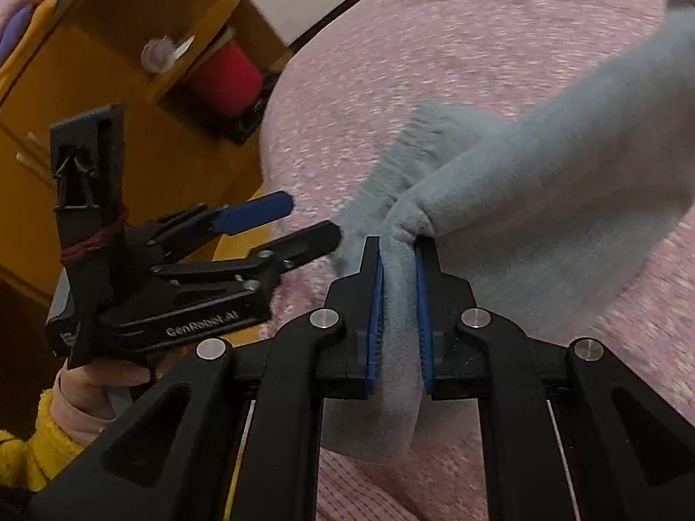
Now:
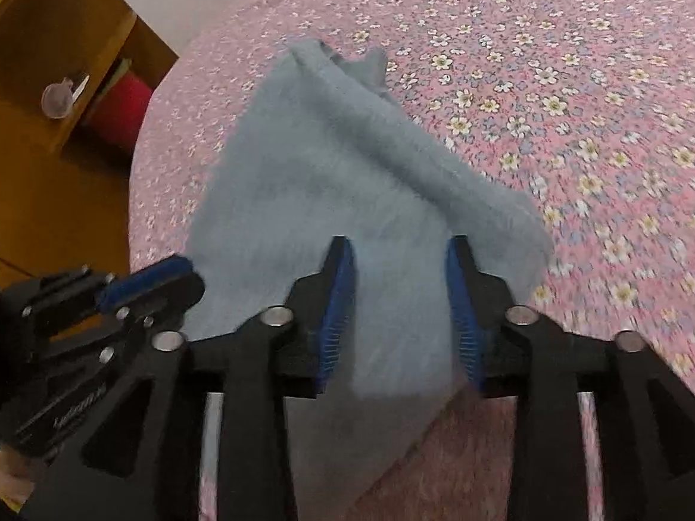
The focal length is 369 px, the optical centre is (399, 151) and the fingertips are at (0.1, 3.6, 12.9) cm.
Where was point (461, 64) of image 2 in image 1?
[578, 78]
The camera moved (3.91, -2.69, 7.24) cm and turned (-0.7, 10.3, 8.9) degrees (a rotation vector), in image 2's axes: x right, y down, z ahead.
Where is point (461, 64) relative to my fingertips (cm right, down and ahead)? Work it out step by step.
Same point in image 1: (578, 78)
Lens distortion: too large to triangulate
Depth ≈ 17.8 cm
Right of the camera ≈ 3.1 cm
Down from the camera ≈ -4.4 cm
From the fingertips = (right, down, depth) - fingertips = (3.1, -4.4, 17.8) - (0.1, 3.6, 12.9) = (3.0, -8.0, 4.9) cm
Between the fingers? no
